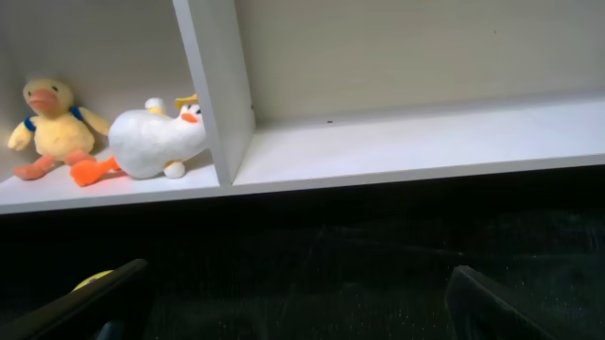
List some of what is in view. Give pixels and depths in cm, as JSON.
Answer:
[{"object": "white shelf", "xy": [213, 94], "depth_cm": 27.9}, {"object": "yellow duck", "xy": [52, 113], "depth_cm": 39.6}, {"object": "white duck", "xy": [152, 142], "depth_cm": 31.8}]

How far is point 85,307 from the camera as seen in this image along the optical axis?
68mm

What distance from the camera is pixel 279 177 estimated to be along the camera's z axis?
31.6 centimetres

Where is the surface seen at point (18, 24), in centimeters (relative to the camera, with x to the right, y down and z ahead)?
(-36.3, -19.2, 39.7)

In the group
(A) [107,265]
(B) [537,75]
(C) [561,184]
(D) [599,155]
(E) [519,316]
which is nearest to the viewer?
(E) [519,316]

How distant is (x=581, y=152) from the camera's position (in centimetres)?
29.2

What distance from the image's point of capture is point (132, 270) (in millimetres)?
86

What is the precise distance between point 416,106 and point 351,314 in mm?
316

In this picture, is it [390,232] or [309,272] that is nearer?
[309,272]

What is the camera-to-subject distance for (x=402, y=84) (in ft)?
1.446

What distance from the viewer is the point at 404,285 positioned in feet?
0.952

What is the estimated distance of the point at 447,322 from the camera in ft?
0.828

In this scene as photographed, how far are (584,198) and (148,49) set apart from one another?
580 mm

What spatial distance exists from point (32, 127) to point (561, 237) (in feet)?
2.101

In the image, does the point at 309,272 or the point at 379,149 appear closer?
the point at 309,272

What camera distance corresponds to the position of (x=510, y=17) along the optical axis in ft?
1.315

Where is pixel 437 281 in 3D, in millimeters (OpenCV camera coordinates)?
(128, 102, 289)

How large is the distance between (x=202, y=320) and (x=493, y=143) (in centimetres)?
34.5
